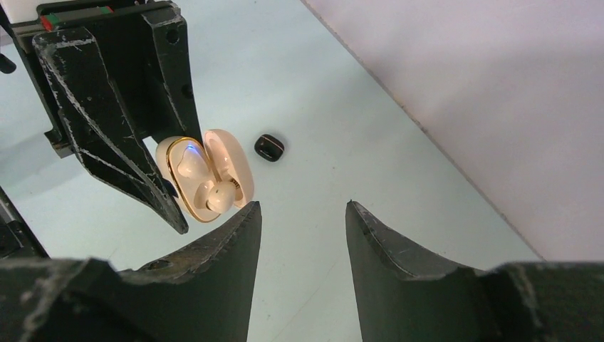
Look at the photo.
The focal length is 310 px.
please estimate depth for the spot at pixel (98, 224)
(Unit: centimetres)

46.7 cm

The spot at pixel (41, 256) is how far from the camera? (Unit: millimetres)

433 mm

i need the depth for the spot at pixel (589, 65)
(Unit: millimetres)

458 mm

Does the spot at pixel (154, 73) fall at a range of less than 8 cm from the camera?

no

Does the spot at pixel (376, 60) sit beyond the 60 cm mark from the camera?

yes

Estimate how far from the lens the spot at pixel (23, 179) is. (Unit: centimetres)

46.1 cm

